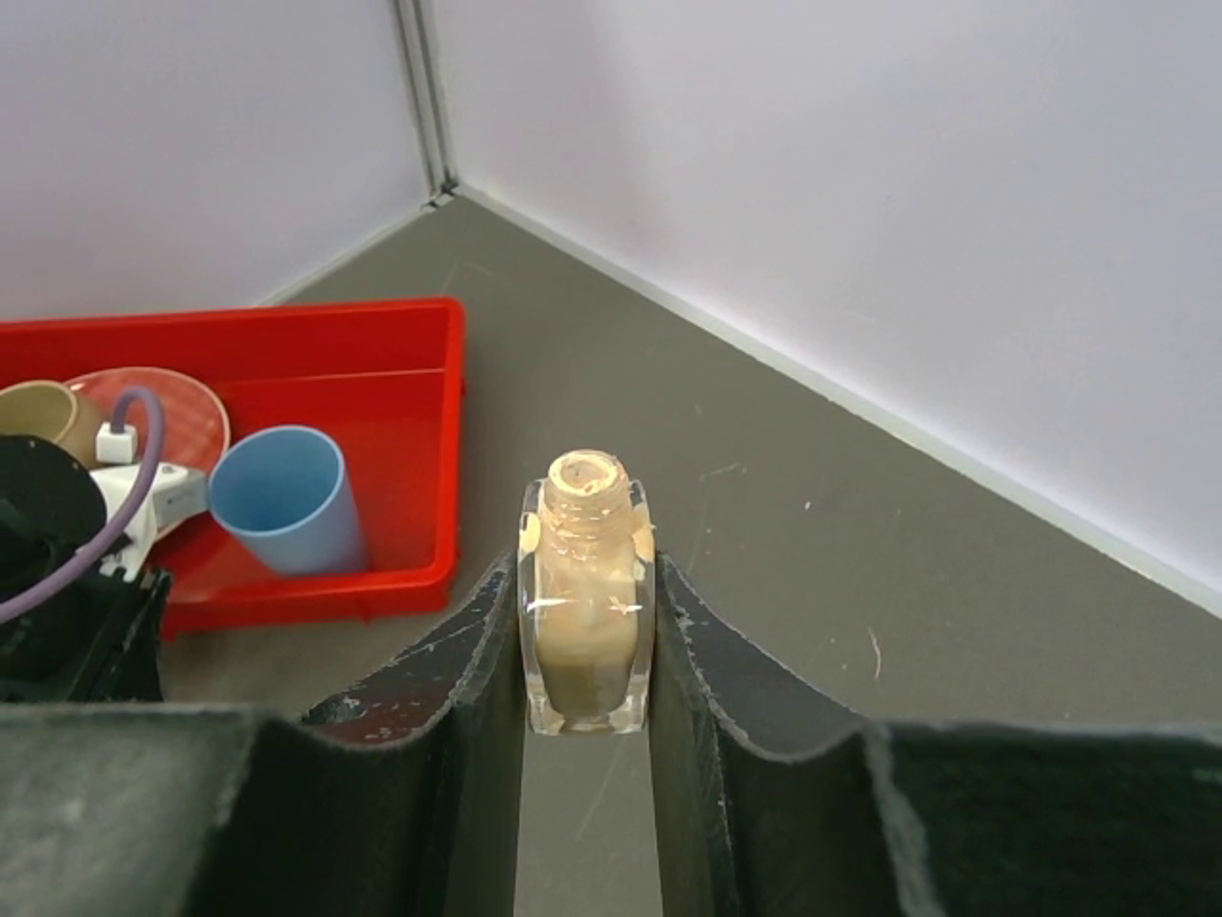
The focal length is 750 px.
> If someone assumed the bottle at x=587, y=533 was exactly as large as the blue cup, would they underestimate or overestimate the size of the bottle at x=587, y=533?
Overestimate.
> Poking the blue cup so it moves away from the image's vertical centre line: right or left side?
Right.
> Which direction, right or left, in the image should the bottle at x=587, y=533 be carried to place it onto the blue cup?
Left.
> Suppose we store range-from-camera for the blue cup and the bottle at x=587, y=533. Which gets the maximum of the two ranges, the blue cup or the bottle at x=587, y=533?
The blue cup.
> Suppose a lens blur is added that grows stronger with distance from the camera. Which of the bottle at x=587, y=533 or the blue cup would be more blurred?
The blue cup.
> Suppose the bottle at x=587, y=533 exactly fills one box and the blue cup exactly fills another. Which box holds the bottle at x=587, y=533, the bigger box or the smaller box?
The smaller box.
